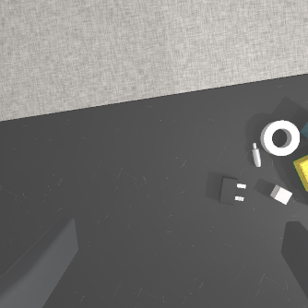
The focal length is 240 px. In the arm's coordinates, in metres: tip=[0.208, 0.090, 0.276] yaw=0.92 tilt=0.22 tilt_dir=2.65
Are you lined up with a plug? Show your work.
Plug: at (230, 190)
Going straight down, the gripper lands at: (187, 159)
Offset right in the image ≈ 0.072 m
Offset up in the image ≈ -0.050 m
Image right, in the arm's axes = (cos(yaw), sin(yaw)) = (cos(0.92), sin(0.92)) = (0.606, 0.796)
Image up, in the arm's axes = (-sin(yaw), cos(yaw)) = (-0.796, 0.606)
Move = offset right · image right + offset up · image up = 0.072 · (0.606, 0.796) + (-0.050) · (-0.796, 0.606) = (0.083, 0.027) m
Goal = tip + move = (0.208, 0.090) + (0.083, 0.027) = (0.291, 0.117) m
Length of the move = √(0.083² + 0.027²) = 0.087 m
Lined up (within 0.02 m)? 0.087 ≥ 0.02, so no
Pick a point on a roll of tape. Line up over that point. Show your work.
Roll of tape: at (290, 137)
Going straight down, the gripper lands at: (187, 159)
Offset right in the image ≈ 0.168 m
Offset up in the image ≈ 0.040 m
Image right, in the arm's axes = (cos(yaw), sin(yaw)) = (cos(0.92), sin(0.92)) = (0.606, 0.796)
Image up, in the arm's axes = (-sin(yaw), cos(yaw)) = (-0.796, 0.606)
Move = offset right · image right + offset up · image up = 0.168 · (0.606, 0.796) + 0.040 · (-0.796, 0.606) = (0.070, 0.158) m
Goal = tip + move = (0.208, 0.090) + (0.070, 0.158) = (0.278, 0.248) m
Length of the move = √(0.070² + 0.158²) = 0.173 m
Lined up already (within 0.02 m)? 0.173 ≥ 0.02, so no
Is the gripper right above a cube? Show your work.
Cube: at (280, 194)
Going straight down, the gripper lands at: (187, 159)
Offset right in the image ≈ 0.154 m
Offset up in the image ≈ -0.054 m
Image right, in the arm's axes = (cos(yaw), sin(yaw)) = (cos(0.92), sin(0.92)) = (0.606, 0.796)
Image up, in the arm's axes = (-sin(yaw), cos(yaw)) = (-0.796, 0.606)
Move = offset right · image right + offset up · image up = 0.154 · (0.606, 0.796) + (-0.054) · (-0.796, 0.606) = (0.136, 0.090) m
Goal = tip + move = (0.208, 0.090) + (0.136, 0.090) = (0.344, 0.180) m
Length of the move = √(0.136² + 0.090²) = 0.163 m
Lined up (within 0.02 m)? 0.163 ≥ 0.02, so no
